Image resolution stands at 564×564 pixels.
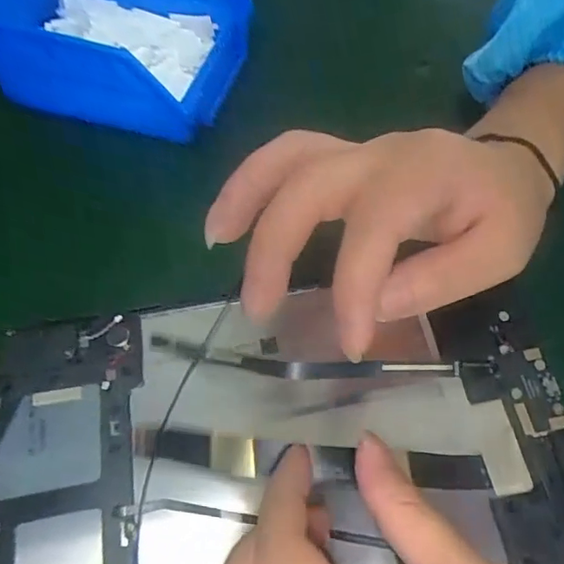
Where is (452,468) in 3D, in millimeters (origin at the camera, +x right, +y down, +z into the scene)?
(70, 77, 217)

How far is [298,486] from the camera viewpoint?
7.32 inches

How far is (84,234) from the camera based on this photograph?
1.497 ft

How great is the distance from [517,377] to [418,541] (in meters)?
0.10

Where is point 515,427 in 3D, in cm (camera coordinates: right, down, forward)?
(9.9, 6.1, 22.1)

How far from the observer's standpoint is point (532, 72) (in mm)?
277

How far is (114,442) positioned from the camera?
22.8cm

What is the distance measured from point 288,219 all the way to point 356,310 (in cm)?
3.9

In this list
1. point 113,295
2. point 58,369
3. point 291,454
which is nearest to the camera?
point 291,454

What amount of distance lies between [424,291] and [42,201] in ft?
1.14

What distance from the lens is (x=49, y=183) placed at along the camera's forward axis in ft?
1.40

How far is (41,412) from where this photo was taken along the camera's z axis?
0.24 meters

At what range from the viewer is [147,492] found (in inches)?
8.58

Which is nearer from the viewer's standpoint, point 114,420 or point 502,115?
point 114,420

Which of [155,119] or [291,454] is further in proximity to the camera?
[155,119]

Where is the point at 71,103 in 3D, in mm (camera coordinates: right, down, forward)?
(-125, -106, 336)

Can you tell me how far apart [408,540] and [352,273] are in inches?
3.39

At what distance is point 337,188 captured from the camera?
0.19m

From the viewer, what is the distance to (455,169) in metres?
0.20

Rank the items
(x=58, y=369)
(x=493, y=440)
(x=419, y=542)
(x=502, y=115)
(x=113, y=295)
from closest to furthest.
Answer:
(x=419, y=542) → (x=493, y=440) → (x=58, y=369) → (x=502, y=115) → (x=113, y=295)

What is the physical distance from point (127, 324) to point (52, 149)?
22.5 cm

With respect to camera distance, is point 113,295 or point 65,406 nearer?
point 65,406
